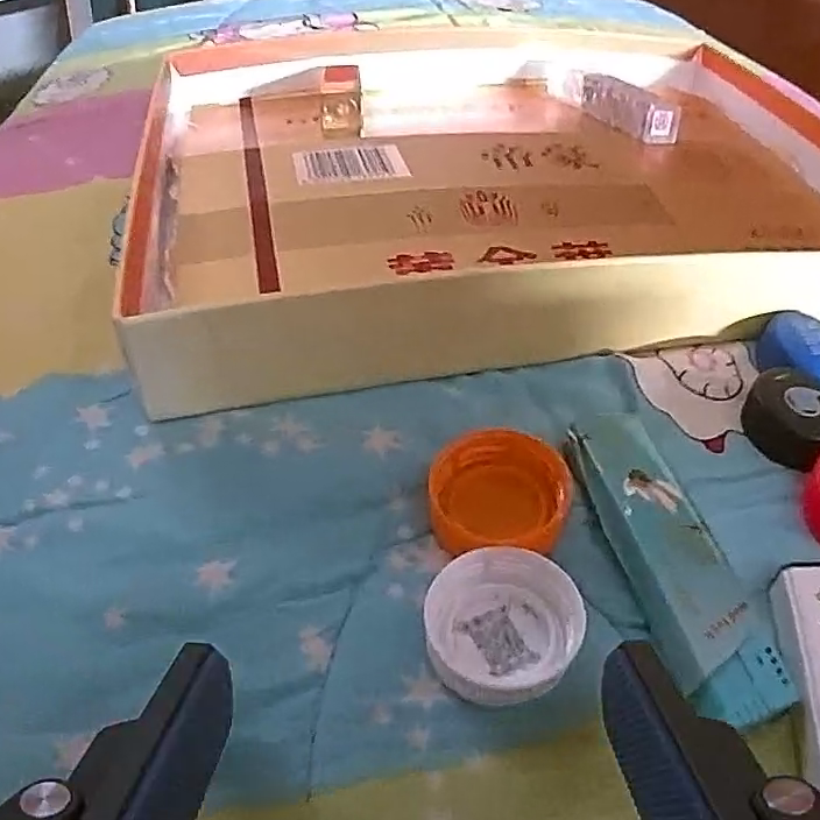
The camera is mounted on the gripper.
(1) Suppose the picture is reflected across a vertical line. Would the orange cap located at (497, 487) then sit to the right or left of the black cap located at (793, 414)?
Solution: Right.
(2) Would sliding the blue cap located at (806, 350) a little rightward in the image bring it nearer to the orange cap located at (497, 487)?
Solution: No.
(3) Suppose the image is mirrored so that its left and right trade places. Is the blue cap located at (806, 350) then on the right or left side?
Solution: Left.
(4) If the black cap located at (793, 414) must end up exactly halfway across the photo, which way does it travel, right or left?
Solution: Left.
